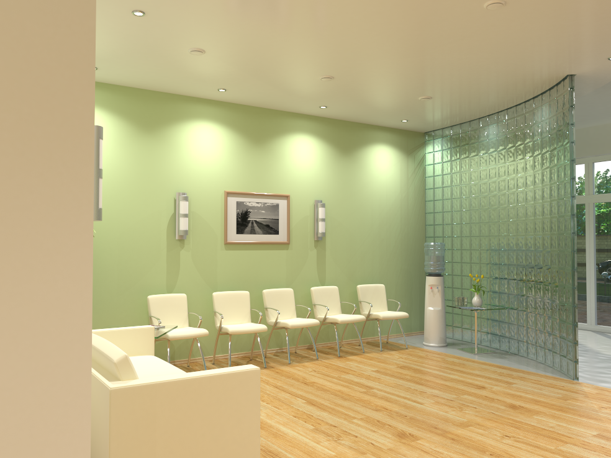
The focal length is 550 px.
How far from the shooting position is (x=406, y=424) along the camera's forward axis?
14.8 ft

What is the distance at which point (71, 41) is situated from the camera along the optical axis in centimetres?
233

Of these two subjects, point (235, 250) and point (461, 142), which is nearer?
point (235, 250)

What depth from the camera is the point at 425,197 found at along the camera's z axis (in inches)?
362

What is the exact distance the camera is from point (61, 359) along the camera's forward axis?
2278 millimetres

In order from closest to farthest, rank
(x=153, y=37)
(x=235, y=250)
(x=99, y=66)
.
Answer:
1. (x=153, y=37)
2. (x=99, y=66)
3. (x=235, y=250)

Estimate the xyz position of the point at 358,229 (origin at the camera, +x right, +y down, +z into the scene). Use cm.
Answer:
(81, 0, 840)

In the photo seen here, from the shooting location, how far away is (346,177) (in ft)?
27.2

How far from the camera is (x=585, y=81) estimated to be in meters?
6.34

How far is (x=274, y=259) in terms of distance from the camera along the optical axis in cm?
757

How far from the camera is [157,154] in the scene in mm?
6706

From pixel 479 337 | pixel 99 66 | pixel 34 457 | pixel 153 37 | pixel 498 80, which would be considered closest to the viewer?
pixel 34 457

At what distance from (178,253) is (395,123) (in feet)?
12.9

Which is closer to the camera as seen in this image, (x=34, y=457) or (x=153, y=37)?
(x=34, y=457)

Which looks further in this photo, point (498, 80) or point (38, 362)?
point (498, 80)

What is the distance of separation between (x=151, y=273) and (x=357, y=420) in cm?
324

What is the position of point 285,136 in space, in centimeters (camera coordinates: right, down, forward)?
(-27, -129, 772)

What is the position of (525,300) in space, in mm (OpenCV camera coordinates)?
(2871, 930, 7210)

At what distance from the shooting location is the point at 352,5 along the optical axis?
170 inches

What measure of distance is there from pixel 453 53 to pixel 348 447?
378cm

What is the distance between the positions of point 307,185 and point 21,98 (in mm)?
5802

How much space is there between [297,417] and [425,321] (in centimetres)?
388

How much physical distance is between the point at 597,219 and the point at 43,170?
371 inches
